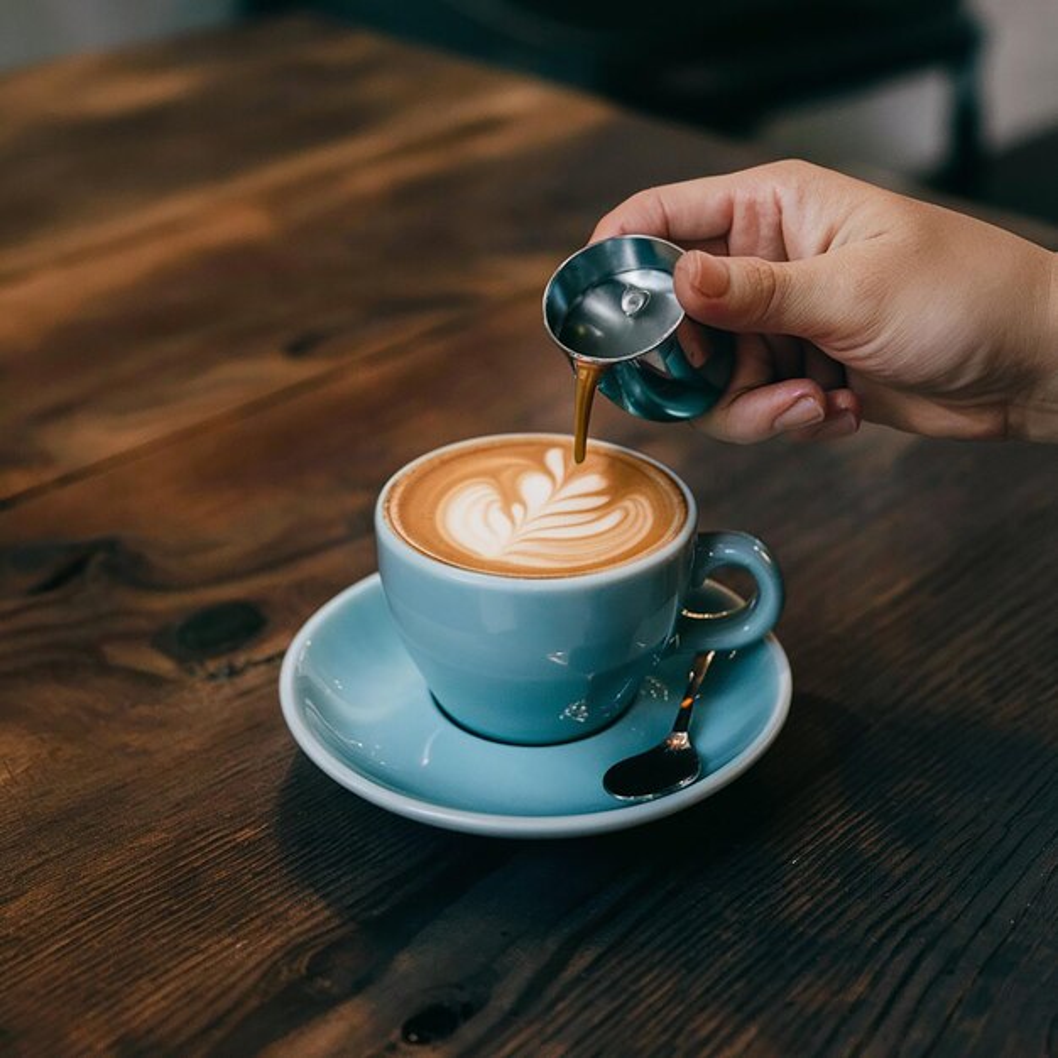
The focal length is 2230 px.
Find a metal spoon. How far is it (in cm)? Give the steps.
Pixel: (665, 754)
Opposite edges: (632, 800), (715, 651)
Span in pixels = √((715 − 632)² + (800 − 651)²) = 171 px
Physical span ≈ 4.8 cm
Depth = focal length × physical span / span in pixels = 2230 × 4.8 / 171 = 62.6 cm
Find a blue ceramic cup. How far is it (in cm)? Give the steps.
Pixel: (565, 627)
Opposite edges: (406, 644), (781, 600)
Span in pixels = √((781 − 406)² + (644 − 600)²) = 378 px
Physical span ≈ 10.8 cm
Depth = focal length × physical span / span in pixels = 2230 × 10.8 / 378 = 63.7 cm
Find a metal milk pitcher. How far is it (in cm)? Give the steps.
Pixel: (638, 328)
Opposite edges: (573, 254), (708, 408)
Span in pixels = √((708 − 573)² + (408 − 254)²) = 205 px
Physical span ≈ 6.3 cm
Depth = focal length × physical span / span in pixels = 2230 × 6.3 / 205 = 68.5 cm
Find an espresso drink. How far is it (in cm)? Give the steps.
Pixel: (536, 507)
Opposite edges: (387, 504), (685, 511)
Span in pixels = √((685 − 387)² + (511 − 504)²) = 298 px
Physical span ≈ 8.9 cm
Depth = focal length × physical span / span in pixels = 2230 × 8.9 / 298 = 66.6 cm
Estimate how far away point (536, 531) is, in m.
0.657
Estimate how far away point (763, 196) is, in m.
0.755
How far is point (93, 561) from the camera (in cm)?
74.7
